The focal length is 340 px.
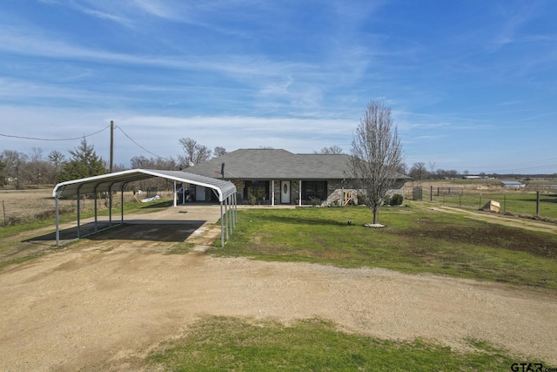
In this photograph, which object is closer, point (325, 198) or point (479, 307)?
point (479, 307)

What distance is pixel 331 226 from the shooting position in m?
17.2

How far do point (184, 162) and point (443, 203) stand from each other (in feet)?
154

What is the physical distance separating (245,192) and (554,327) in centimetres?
2384

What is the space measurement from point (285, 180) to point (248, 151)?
730 centimetres

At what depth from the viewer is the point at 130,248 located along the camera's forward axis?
11.8m

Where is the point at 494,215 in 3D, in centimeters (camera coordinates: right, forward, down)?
(1425, 2230, 195)

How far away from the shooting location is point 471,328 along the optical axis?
18.3ft

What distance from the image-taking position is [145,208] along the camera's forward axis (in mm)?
25703

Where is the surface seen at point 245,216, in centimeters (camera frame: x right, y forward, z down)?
(-199, 2059, 185)

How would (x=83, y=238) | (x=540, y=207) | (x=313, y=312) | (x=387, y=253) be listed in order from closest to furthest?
(x=313, y=312) → (x=387, y=253) → (x=83, y=238) → (x=540, y=207)

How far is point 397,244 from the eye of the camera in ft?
42.7

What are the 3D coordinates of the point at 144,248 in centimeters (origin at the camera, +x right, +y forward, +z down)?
(-465, 1178, 218)

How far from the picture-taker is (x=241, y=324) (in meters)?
5.66

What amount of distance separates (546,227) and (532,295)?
41.7ft

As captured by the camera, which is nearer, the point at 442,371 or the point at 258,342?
the point at 442,371

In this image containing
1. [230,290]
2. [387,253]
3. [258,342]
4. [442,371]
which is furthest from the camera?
[387,253]

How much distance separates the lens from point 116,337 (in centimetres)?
517

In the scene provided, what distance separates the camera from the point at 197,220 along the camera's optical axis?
1856cm

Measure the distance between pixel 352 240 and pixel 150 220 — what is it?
1124 centimetres

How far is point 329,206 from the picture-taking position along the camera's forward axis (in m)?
26.7

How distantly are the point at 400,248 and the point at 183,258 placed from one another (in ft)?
24.9

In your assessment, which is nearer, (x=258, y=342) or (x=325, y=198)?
(x=258, y=342)
